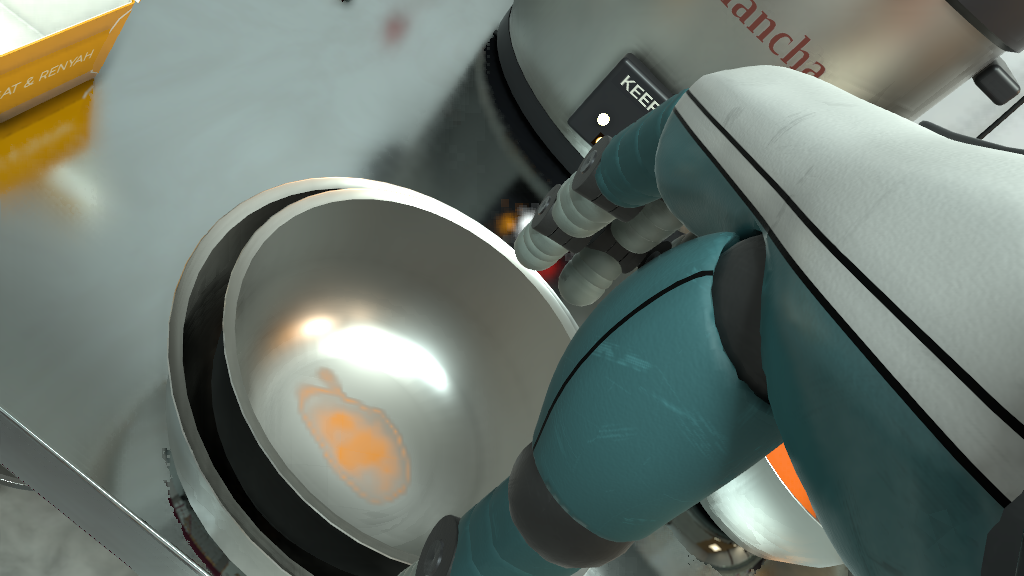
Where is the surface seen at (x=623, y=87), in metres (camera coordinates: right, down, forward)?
(0.081, -0.146, 0.530)

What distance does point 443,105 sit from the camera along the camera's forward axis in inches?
21.75

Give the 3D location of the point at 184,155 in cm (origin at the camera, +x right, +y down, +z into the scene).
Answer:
(-17.1, -6.9, 38.2)

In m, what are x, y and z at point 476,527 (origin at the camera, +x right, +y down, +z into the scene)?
(-0.006, 0.041, 0.126)

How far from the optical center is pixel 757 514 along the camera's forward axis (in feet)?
1.349

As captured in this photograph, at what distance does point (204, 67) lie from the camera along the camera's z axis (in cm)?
42.7

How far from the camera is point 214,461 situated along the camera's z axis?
29.3 centimetres

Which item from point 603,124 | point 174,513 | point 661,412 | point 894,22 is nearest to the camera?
point 661,412

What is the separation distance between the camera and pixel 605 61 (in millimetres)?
549

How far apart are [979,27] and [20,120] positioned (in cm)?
55.7

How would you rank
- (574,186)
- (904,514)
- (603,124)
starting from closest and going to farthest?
(904,514) → (574,186) → (603,124)

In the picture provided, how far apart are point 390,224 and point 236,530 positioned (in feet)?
0.516

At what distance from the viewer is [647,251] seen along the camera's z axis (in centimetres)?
20.8

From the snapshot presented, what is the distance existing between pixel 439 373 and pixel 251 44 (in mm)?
250

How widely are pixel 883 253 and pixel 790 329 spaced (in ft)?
0.037

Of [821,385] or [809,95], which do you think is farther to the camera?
[809,95]

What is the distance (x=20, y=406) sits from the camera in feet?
0.890

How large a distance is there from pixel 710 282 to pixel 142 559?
0.929 ft

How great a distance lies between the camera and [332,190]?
1.011 feet

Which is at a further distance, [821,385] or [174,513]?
[174,513]

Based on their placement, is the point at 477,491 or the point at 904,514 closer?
the point at 904,514

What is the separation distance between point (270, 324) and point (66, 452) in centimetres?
9.3

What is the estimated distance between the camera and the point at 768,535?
0.415m
